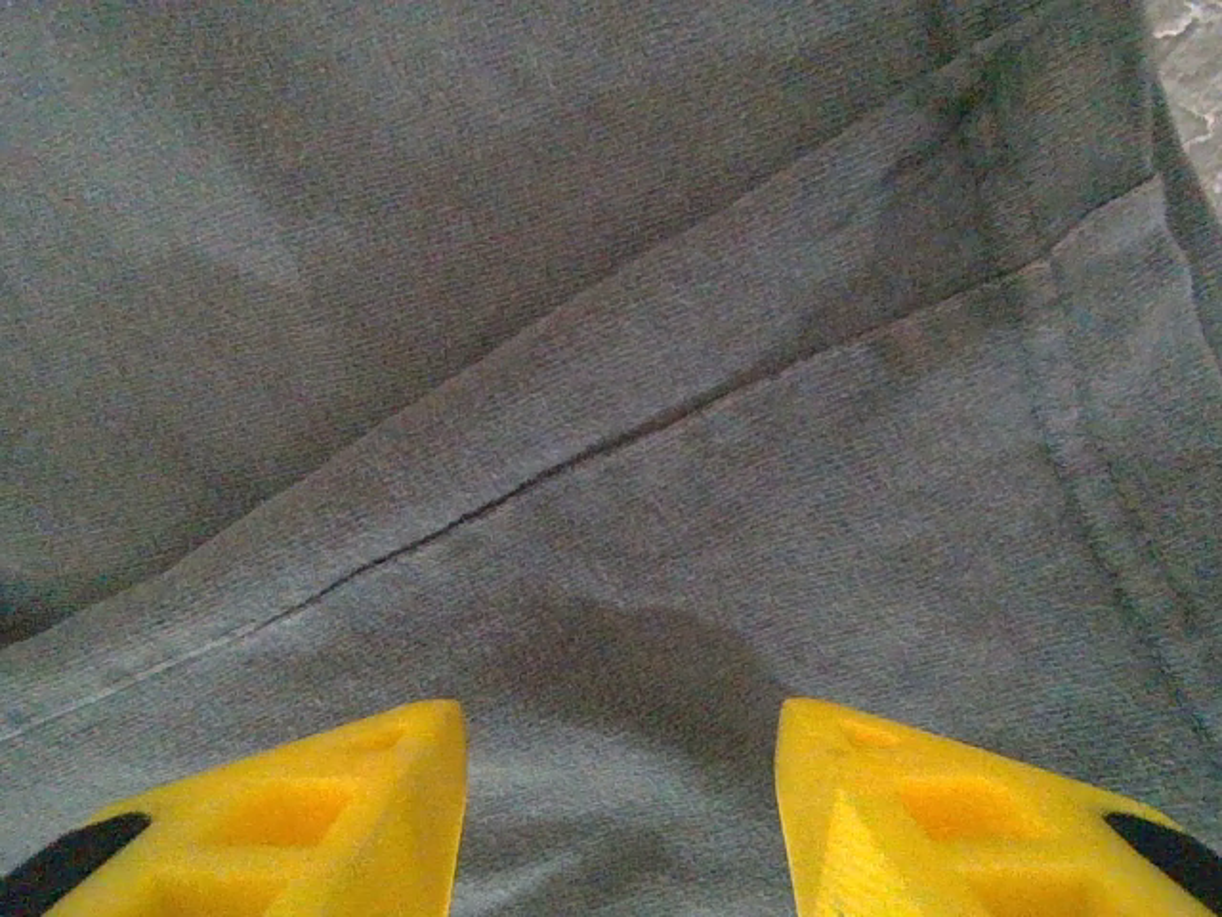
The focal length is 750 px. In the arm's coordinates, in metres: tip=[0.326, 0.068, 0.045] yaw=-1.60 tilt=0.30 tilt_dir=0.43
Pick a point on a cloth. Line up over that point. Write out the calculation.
Cloth: at (617, 377)
Where the gripper would land: (646, 630)
Error right in the image ≈ -0.004 m
Error up in the image ≈ 0.042 m
Image right, in the arm's axes = (cos(yaw), sin(yaw)) = (cos(-1.60), sin(-1.60)) = (-0.029, -1.000)
Image up, in the arm's axes = (-sin(yaw), cos(yaw)) = (1.000, -0.029)
Move = error right × image right + error up × image up = -0.004 × (-0.029, -1.000) + 0.042 × (1.000, -0.029) = (0.042, 0.003) m
Goal = tip + move = (0.326, 0.068) + (0.042, 0.003) = (0.368, 0.071) m
Length of the move = √(0.042² + 0.003²) = 0.042 m
Lined up before moving (within 0.02 m)? 0.042 ≥ 0.02, so no
